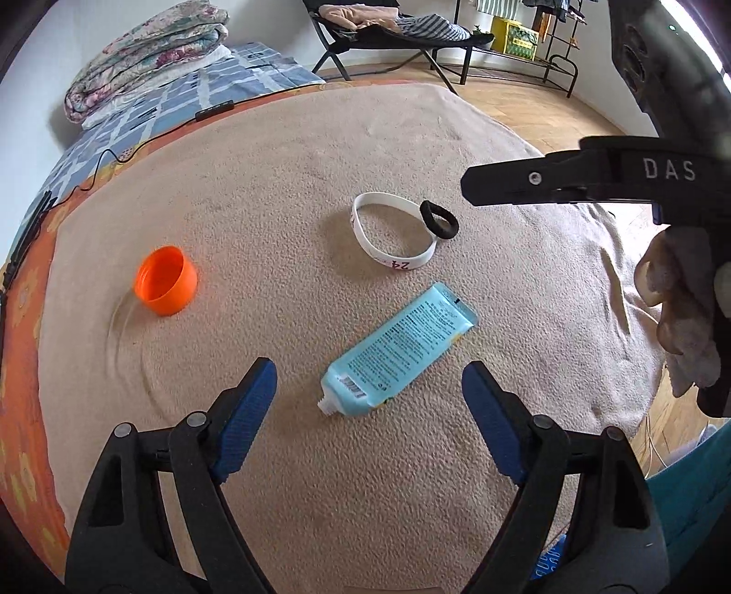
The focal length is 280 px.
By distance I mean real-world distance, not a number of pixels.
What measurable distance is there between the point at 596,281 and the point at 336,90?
1.312 feet

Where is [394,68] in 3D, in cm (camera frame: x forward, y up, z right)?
(124.8, 125.8, 15.6)

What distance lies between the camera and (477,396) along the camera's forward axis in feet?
0.302

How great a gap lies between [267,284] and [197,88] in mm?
738

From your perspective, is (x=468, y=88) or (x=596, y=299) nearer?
(x=596, y=299)

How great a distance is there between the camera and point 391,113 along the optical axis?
1.008 feet

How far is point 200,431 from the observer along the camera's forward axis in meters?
0.064

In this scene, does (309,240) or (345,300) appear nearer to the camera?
(345,300)

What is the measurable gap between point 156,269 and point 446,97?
452mm

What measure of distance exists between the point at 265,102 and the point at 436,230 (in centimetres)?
37.0

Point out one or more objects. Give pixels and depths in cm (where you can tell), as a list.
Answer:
- orange cap [166,279]: 16.7 cm
- white wristband [394,237]: 19.8 cm
- black hair tie [439,220]
- tan blanket [525,283]: 18.4 cm
- light blue tube [398,352]: 14.5 cm

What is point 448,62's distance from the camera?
4.633ft

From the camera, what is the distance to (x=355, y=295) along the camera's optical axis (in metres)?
0.172

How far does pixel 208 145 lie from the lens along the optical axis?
257 millimetres

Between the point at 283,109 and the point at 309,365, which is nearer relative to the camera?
the point at 309,365

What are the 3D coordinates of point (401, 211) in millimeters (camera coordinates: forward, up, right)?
(212, 60, 27)

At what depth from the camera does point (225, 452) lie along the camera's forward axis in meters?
0.063

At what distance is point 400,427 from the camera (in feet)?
0.437
